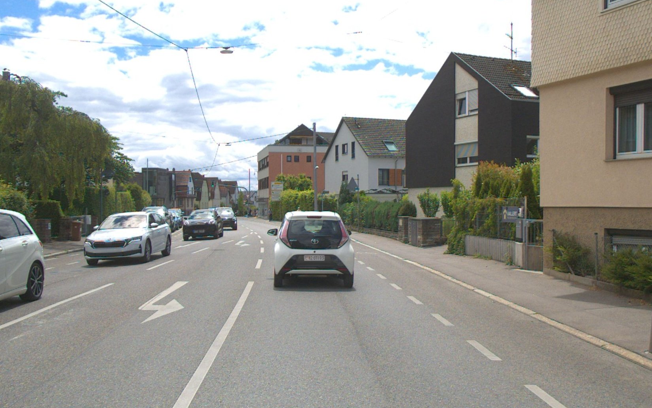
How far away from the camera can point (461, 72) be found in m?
37.9

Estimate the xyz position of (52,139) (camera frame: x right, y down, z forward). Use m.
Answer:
(-13.39, -3.02, 31.42)

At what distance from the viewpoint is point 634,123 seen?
40.5 ft

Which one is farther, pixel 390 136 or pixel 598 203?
pixel 390 136

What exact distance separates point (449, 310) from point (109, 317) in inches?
200

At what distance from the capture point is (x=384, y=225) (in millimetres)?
34876

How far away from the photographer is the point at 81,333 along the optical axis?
25.7ft

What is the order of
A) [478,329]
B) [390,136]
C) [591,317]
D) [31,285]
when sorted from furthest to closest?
[390,136]
[31,285]
[591,317]
[478,329]

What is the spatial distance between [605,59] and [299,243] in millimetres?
6846

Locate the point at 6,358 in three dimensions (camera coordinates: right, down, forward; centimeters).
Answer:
(-329, 151, 657)

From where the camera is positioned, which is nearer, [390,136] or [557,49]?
[557,49]

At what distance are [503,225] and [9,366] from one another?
14.0 metres

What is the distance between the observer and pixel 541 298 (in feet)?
35.6

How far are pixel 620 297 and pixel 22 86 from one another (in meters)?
26.2

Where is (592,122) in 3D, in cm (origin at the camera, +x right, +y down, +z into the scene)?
(541, -157, 1294)

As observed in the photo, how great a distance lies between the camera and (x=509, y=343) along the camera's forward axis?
7517mm

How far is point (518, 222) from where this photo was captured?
16.3 meters

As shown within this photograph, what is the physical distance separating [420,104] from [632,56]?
98.3 ft

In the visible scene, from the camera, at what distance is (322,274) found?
12020 mm

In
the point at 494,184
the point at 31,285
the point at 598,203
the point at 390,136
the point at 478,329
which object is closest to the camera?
the point at 478,329

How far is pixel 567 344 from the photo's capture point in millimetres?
7453

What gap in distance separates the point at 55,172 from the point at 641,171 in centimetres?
2376
